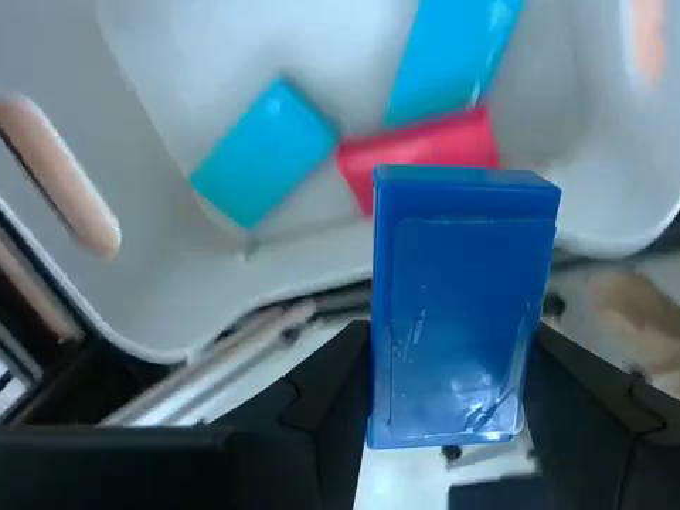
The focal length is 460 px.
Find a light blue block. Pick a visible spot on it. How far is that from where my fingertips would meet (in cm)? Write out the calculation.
Where the fingertips would meet: at (441, 340), depth ≈ 11.0 cm
Light blue block: at (462, 29), depth ≈ 17.3 cm
Forward = object depth − fingertip depth = 17.3 − 11.0 = 6.3 cm
Right of the fingertips ≈ 1.4 cm
Down from the fingertips ≈ -10.7 cm
Total distance = √(forward² + right² + down²) = √(6.3² + 1.4² + (-10.7)²) = 12.5 cm
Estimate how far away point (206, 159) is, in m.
0.20
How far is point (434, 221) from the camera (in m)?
0.08
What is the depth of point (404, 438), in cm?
9.3
